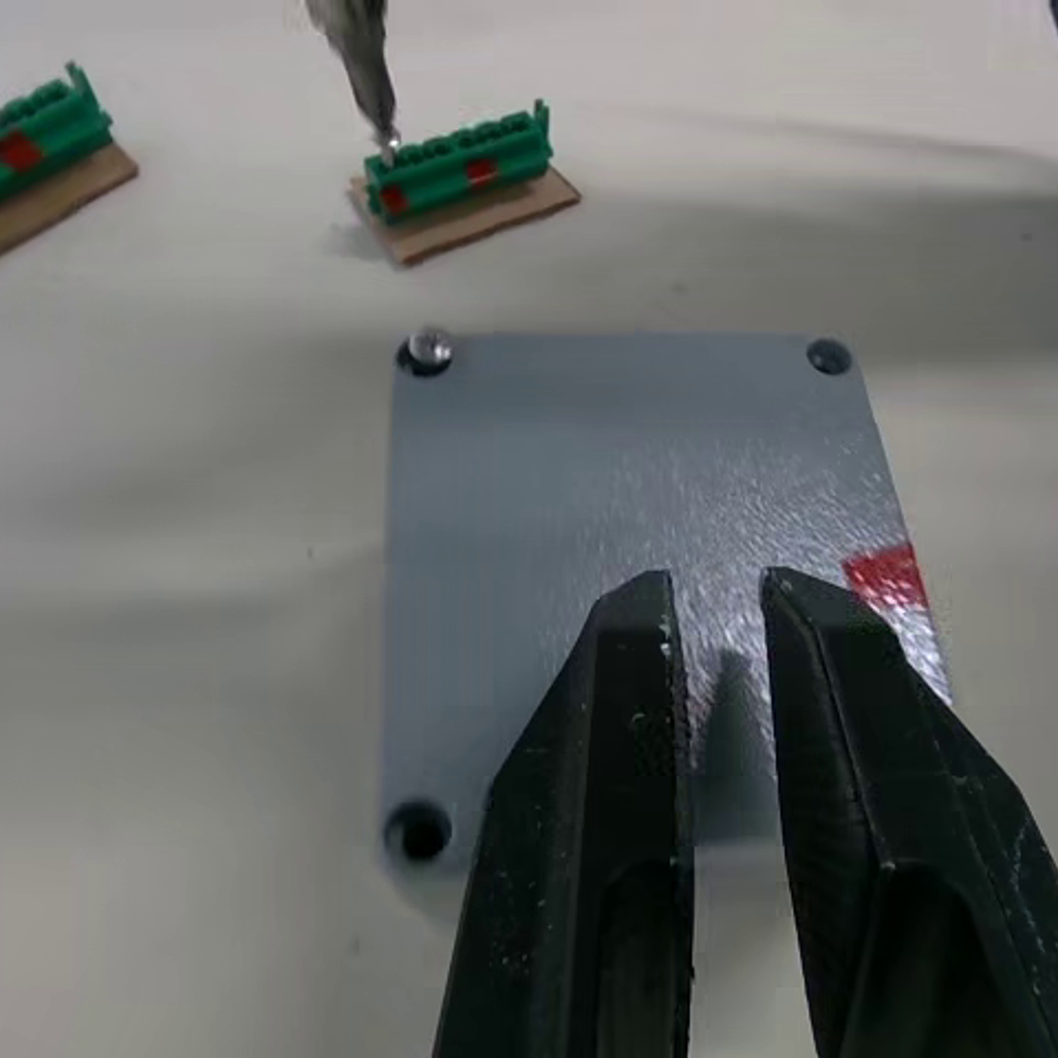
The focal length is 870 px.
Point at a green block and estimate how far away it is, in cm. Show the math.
Position in the image: (441, 170)
Edge pixels: (368, 195), (547, 135)
Apparent span = √((547 − 368)² + (195 − 135)²) = 189 px
Actual span ≈ 4.6 cm
Distance = focal length × actual span ÷ apparent span = 870 × 4.6 ÷ 189 = 21.2 cm
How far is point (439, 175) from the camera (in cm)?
20.7
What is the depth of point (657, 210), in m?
0.232
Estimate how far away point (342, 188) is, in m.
0.223
